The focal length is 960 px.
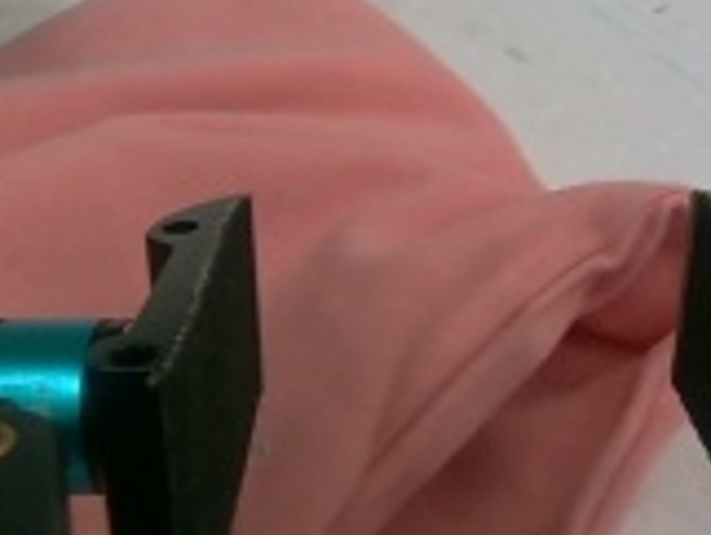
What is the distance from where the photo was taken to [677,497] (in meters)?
0.159

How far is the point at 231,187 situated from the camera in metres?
0.181

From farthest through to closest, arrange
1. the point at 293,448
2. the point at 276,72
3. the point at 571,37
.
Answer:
1. the point at 571,37
2. the point at 276,72
3. the point at 293,448

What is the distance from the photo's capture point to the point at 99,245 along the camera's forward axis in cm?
17.5

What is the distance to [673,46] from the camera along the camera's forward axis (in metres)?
0.218

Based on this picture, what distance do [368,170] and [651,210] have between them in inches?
2.14

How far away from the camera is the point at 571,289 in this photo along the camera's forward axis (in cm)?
15.0

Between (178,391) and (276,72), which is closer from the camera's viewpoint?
(178,391)

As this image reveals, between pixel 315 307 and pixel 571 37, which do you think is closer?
pixel 315 307

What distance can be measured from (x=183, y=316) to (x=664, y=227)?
9.7cm

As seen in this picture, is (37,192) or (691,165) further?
(691,165)

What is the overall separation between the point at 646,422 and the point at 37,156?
0.396ft

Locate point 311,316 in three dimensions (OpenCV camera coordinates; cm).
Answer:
(-0.7, 0.8, 15.7)

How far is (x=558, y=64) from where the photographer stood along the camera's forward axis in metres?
0.214

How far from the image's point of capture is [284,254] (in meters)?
0.173

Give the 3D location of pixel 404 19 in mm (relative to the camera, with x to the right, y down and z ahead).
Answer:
(11, -57, 220)

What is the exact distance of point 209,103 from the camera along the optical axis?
195mm

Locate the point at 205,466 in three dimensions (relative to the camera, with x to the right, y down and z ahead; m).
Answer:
(-0.013, 0.017, 0.082)

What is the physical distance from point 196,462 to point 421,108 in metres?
0.130

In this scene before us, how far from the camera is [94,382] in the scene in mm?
75

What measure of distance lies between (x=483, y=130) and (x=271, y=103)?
1.72 inches

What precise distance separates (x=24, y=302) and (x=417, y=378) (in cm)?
7.6

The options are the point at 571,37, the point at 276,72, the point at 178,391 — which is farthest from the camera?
the point at 571,37
